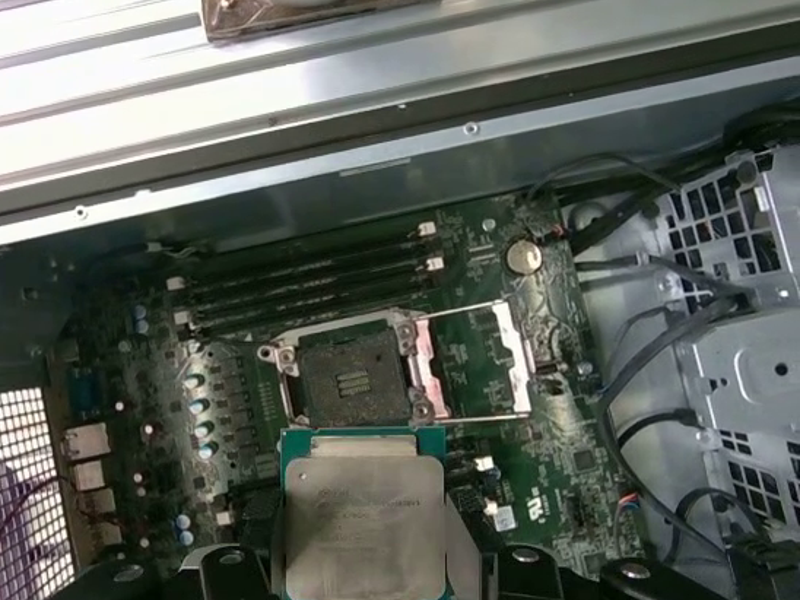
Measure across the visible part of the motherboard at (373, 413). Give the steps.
Actual size: about 30.1 cm
Endpoints: (72, 461), (598, 378)
Apparent size = sqrt((598 - 72)^2 + (461 - 378)^2) = 533 px
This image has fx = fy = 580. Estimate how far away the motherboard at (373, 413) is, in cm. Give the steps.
Depth = focal length * actual size / apparent size = 580 * 30.1 / 533 = 32.8 cm
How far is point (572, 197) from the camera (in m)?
0.359
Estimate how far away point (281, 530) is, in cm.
14.9
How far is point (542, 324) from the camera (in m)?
0.341
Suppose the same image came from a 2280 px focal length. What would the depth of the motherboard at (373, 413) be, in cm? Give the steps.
Depth = focal length * actual size / apparent size = 2280 * 30.1 / 533 = 128.8 cm
